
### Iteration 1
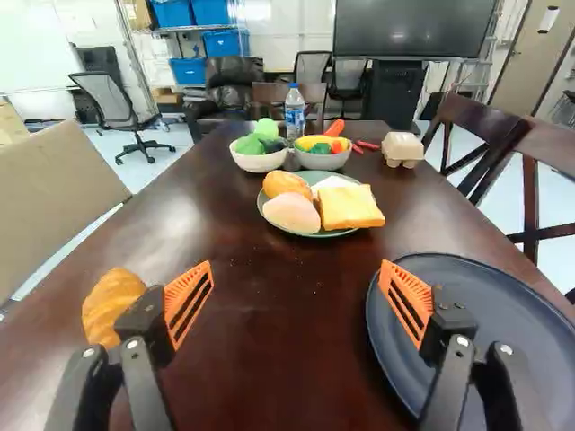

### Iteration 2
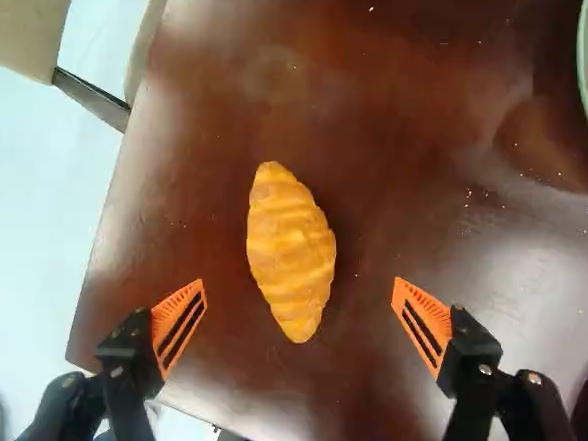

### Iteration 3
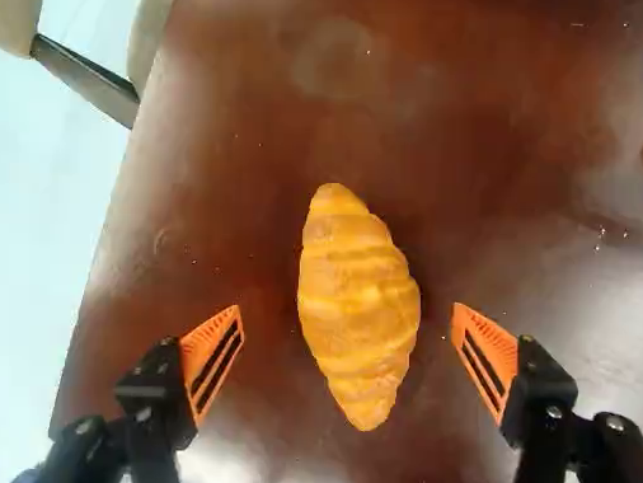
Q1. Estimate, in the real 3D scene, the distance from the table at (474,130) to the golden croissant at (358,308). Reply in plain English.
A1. Straight-line distance, the table at (474,130) to the golden croissant at (358,308): 12.7 cm.

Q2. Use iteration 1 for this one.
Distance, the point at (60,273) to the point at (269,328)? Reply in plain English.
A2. The segment joining the point at (60,273) and the point at (269,328) has a length of 35.7 cm.

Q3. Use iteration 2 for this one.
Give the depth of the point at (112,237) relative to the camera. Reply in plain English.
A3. From the lens, the point at (112,237) is about 22.3 cm away.

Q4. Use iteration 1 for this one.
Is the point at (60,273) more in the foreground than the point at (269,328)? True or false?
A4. false

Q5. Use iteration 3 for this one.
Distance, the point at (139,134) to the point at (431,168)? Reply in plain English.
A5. The 3D distance between the point at (139,134) and the point at (431,168) comes to 18.6 cm.

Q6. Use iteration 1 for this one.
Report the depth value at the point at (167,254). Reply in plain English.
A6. The z-distance from the camera to the point at (167,254) is 36.7 cm.

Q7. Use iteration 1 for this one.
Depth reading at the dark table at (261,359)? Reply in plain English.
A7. Looking through the camera, the dark table at (261,359) is about 24.0 cm away.

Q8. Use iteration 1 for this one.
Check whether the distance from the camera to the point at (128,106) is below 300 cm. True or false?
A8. true

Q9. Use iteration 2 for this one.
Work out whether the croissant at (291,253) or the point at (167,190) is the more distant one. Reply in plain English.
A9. Comparing the point at (167,190) and the croissant at (291,253), the more distant object is the point at (167,190).

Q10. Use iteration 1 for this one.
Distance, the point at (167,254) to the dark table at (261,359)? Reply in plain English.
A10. The estimated distance from the dark table at (261,359) to the point at (167,254) is 24.4 cm.

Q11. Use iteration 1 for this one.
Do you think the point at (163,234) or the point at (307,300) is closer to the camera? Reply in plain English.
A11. Of the two, the point at (163,234) and the point at (307,300), the one nearest the camera is the point at (307,300).

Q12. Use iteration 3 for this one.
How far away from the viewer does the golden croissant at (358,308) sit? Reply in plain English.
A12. The golden croissant at (358,308) sits 15.0 cm from the camera.

